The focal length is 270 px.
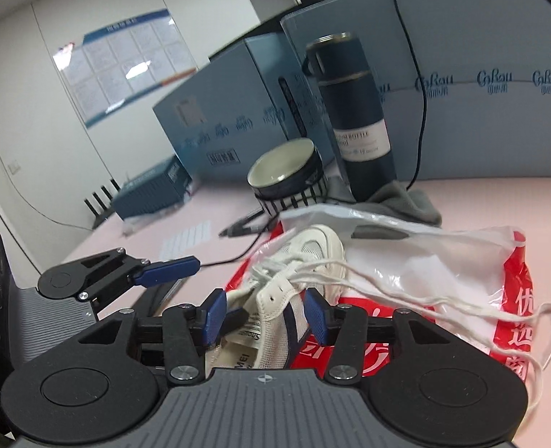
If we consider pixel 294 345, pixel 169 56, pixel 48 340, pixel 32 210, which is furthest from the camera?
pixel 169 56

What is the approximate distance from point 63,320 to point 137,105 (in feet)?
7.38

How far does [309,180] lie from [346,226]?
9.7 centimetres

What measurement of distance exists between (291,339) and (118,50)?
248.5cm

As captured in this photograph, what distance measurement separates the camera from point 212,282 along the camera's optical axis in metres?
0.36

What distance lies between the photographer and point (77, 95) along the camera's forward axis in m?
1.47

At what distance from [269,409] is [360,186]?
1.048ft

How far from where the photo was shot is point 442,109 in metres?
0.28

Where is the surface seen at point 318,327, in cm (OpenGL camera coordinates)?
(1.8, -4.3, -10.5)

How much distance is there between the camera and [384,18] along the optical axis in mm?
239

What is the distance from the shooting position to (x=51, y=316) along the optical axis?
12.2 centimetres

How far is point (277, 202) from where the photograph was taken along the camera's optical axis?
0.38m

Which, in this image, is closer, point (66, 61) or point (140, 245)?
point (140, 245)

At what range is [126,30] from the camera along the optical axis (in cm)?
161.5

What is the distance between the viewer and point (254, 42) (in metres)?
0.37

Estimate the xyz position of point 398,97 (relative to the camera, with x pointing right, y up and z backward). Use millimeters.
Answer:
(163, 166, -301)

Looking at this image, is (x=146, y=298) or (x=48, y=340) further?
(x=146, y=298)
